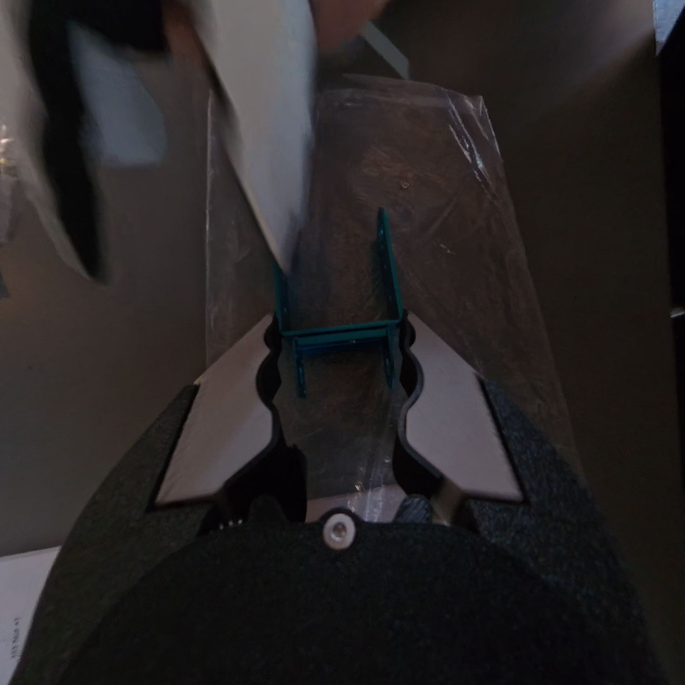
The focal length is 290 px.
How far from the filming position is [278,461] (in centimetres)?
7.2

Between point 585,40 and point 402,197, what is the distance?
0.591 ft

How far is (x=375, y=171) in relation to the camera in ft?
0.580

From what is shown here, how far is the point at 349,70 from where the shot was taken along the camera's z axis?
0.195 metres

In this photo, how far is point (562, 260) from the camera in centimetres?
16.3

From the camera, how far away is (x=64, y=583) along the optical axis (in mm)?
49

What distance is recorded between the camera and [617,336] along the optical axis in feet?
0.501

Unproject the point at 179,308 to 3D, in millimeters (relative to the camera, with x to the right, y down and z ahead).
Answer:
(-88, -19, 158)

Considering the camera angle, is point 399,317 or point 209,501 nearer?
point 209,501

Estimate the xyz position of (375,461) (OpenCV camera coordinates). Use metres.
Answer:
(0.016, 0.057, 0.140)

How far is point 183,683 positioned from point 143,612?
11mm

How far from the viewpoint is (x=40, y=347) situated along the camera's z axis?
15.4 centimetres

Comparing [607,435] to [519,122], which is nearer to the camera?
[607,435]

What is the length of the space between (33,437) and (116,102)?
0.155 meters

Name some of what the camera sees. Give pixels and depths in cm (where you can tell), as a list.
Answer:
- clear plastic bag (428, 206)
- blue metal bracket (341, 331): 13.0 cm

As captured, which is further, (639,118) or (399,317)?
(639,118)

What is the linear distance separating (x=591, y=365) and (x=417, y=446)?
5.34 inches

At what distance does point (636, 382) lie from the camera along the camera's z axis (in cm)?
14.7
